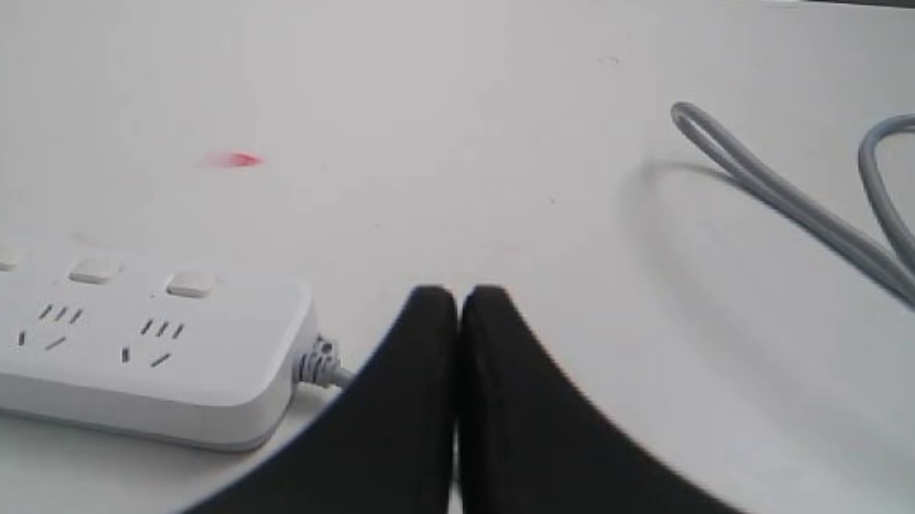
Would pulling the power strip to the right bring it closer to the centre of the photo?
A. yes B. no
A. yes
If the gripper swept sideways toward the switch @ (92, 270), which of its sides, left or right, would the gripper reach first, as seen from the camera?
A. right B. left
A. right
Would the power strip have to move rightward in the picture to reach its centre?
A. yes B. no
A. yes
Which half of the picture would contain the switch, right or left, after a flip that keeps the top and bottom edges where they are?
A. left B. right
B. right
